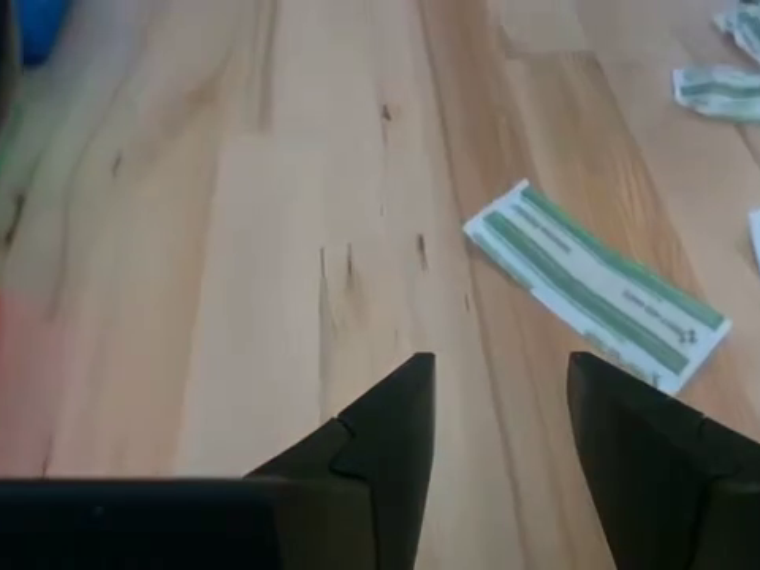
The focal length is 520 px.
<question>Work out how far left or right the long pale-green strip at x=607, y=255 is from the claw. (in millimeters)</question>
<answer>right: 43</answer>
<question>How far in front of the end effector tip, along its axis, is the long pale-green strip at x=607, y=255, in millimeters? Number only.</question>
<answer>79</answer>
